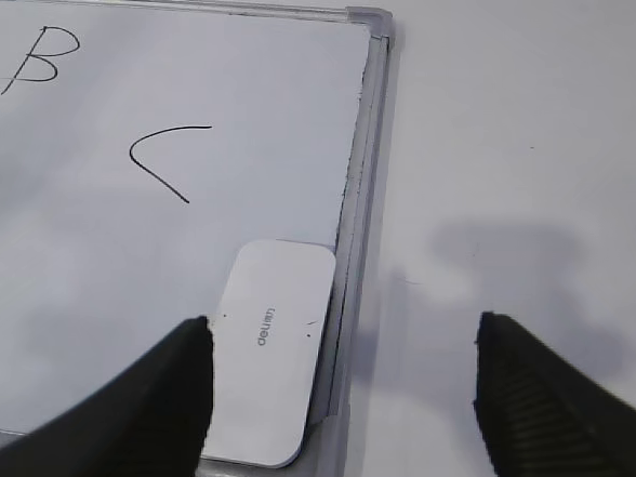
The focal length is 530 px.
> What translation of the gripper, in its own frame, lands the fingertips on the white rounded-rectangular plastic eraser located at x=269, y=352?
left: 3.8 centimetres, down: 10.5 centimetres, forward: 14.3 centimetres
